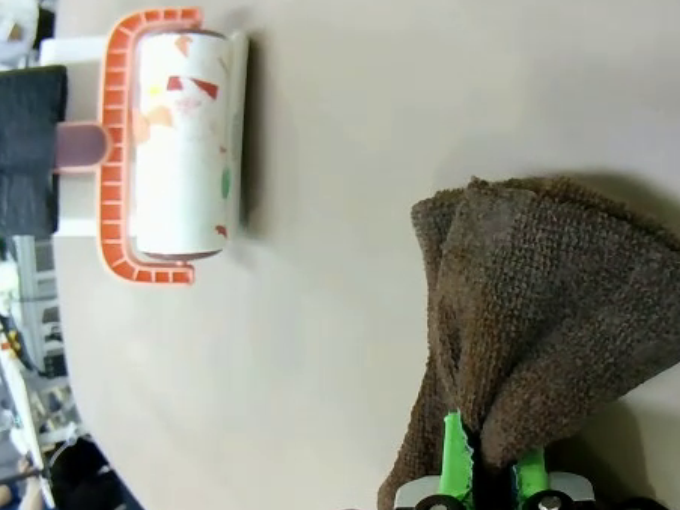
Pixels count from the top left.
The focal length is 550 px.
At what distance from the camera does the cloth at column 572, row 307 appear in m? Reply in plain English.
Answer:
I'd say 0.118 m.
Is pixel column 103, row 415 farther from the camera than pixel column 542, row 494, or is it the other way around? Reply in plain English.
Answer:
Pixel column 103, row 415 is further.
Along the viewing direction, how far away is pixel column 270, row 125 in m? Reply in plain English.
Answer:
It's 0.258 m away.
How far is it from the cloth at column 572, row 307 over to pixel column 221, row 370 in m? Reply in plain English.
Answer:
0.251 m
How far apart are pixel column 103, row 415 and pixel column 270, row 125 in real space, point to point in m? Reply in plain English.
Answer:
It's about 0.471 m.
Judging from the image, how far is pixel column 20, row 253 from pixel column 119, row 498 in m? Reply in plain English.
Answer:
Close to 1.182 m.
